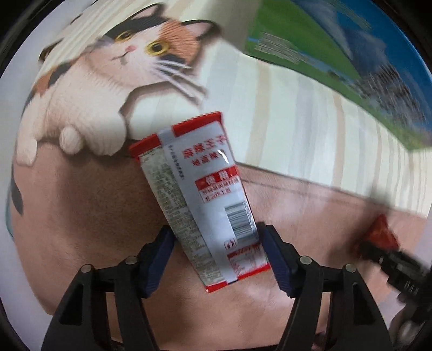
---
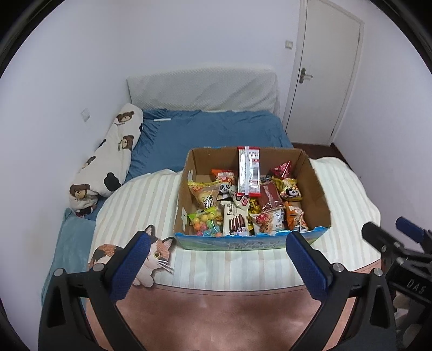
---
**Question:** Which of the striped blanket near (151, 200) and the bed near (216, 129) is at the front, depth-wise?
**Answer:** striped blanket

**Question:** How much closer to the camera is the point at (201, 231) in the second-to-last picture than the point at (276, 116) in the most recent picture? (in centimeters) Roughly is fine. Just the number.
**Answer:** 135

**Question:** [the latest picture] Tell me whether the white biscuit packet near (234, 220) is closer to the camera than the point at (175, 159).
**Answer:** yes

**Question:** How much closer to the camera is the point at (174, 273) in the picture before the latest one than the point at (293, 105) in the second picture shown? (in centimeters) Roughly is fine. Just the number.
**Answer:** 146

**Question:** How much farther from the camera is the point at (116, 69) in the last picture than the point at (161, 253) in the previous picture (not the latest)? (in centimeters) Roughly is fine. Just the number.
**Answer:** 97

